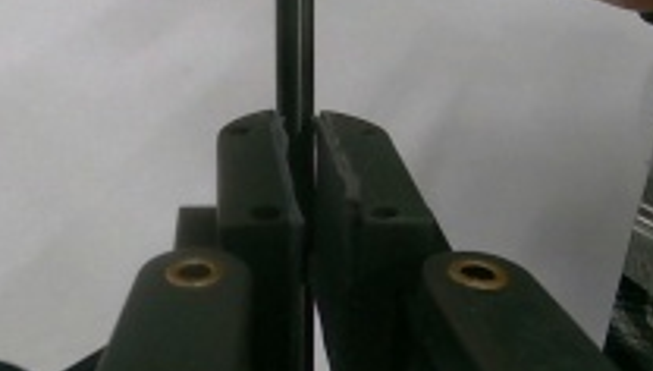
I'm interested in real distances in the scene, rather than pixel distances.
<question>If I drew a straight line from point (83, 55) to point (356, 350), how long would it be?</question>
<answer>9.2 inches.</answer>
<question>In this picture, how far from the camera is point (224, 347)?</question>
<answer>2.4 inches.</answer>
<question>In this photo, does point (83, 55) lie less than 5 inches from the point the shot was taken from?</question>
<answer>No.</answer>
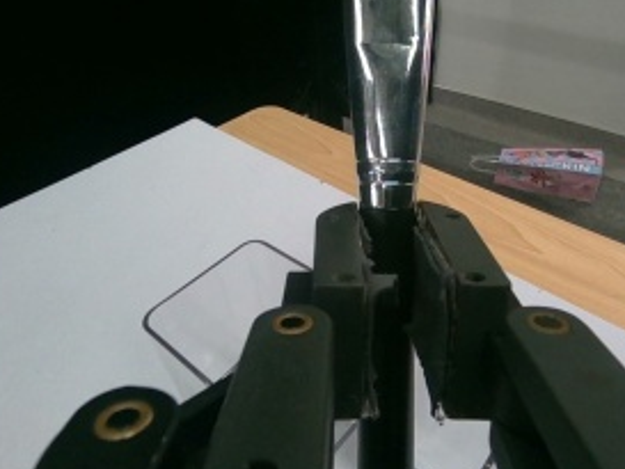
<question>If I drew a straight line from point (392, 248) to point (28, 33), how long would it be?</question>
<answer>37.6 inches.</answer>
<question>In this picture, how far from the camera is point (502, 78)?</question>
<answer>64.8 inches.</answer>
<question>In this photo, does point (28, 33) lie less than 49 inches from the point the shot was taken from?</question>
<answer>Yes.</answer>
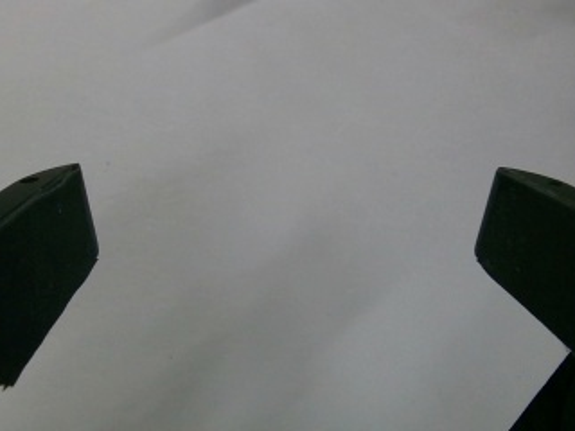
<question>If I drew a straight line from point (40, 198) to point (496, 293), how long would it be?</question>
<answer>7.2 inches.</answer>
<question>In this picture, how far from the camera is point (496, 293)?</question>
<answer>7.1 inches.</answer>
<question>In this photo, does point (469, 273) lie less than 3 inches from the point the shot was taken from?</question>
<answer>No.</answer>
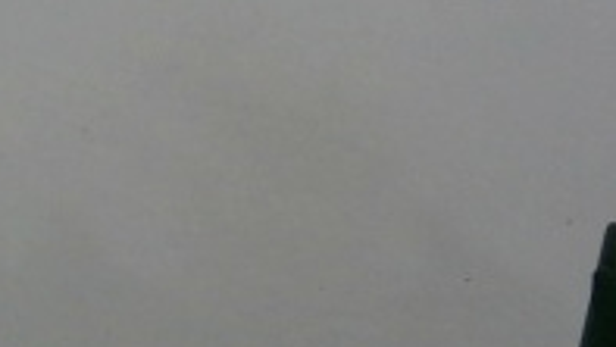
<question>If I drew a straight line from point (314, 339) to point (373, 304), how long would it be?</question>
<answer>0.8 inches.</answer>
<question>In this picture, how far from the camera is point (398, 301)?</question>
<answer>7.4 inches.</answer>
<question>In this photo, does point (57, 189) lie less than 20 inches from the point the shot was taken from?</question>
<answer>Yes.</answer>
